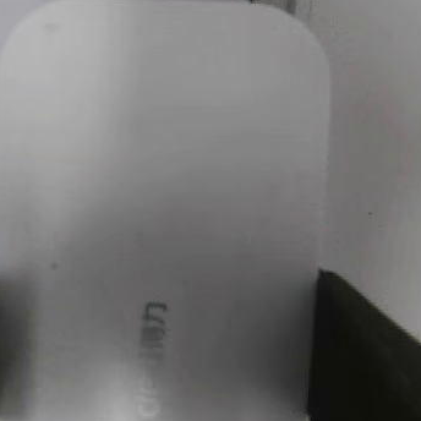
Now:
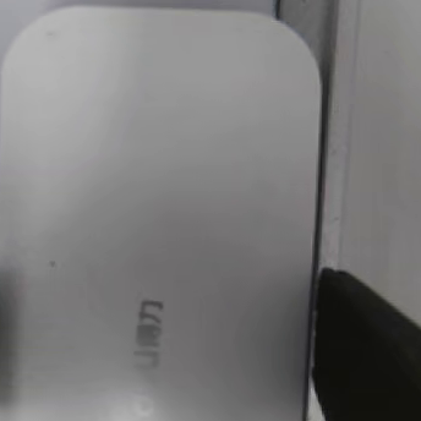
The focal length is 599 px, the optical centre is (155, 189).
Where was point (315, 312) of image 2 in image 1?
on the gripper
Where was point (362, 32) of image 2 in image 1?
[315, 17]
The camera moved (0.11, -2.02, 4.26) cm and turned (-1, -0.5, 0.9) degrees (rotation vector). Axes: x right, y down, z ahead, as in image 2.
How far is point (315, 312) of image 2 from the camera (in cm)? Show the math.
Same point in image 1: it moves with the camera, so can't triangulate
Depth ≈ 11.9 cm
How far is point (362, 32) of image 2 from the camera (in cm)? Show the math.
Same point in image 1: (315, 17)
Lens distortion: small
Corrected for the turn = (315, 17) rotated by (1, 0.5, -0.9) degrees = (319, 3)
Disparity in x = 319 - 362 = -43 px
Pixels from centre = 319 - 155 = 164 px
Depth = (focal length * move right - pixels from centre * move ahead) / disparity = (599 * 0.11 - 164 * 4.26) / (-43) = (65.89 - 698.64) / (-43) = -632.75 / (-43) = 14.7 cm
